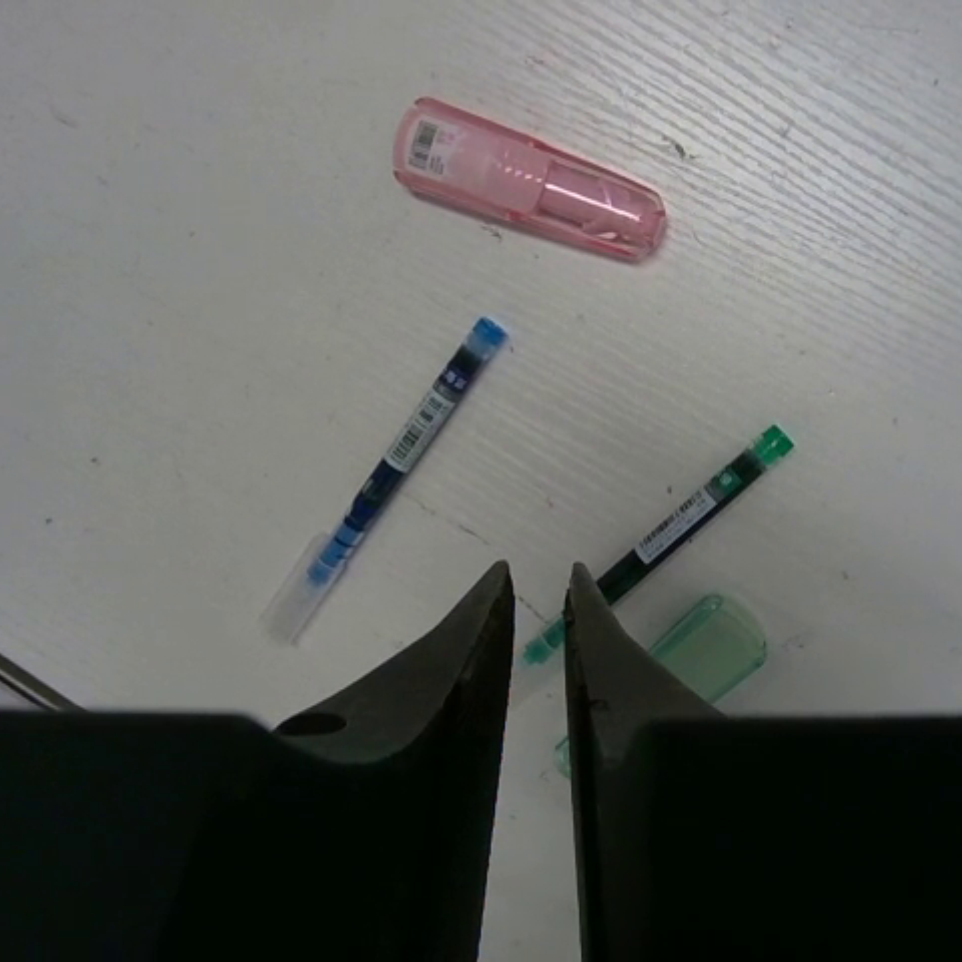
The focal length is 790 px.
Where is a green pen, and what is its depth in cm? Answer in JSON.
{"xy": [768, 445], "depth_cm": 23.9}
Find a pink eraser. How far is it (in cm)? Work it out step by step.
Pixel: (457, 159)
Edges: (397, 135), (659, 235)
Size in pixels = √((659 − 397)² + (235 − 135)²) = 280 px
Physical size ≈ 8.5 cm
Distance = focal length × physical size ÷ size in pixels = 790 × 8.5 ÷ 280 = 24.0 cm
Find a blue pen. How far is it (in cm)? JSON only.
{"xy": [319, 570], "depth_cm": 27.7}
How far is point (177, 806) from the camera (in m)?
0.032
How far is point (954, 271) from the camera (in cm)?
22.4
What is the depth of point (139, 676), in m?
0.312
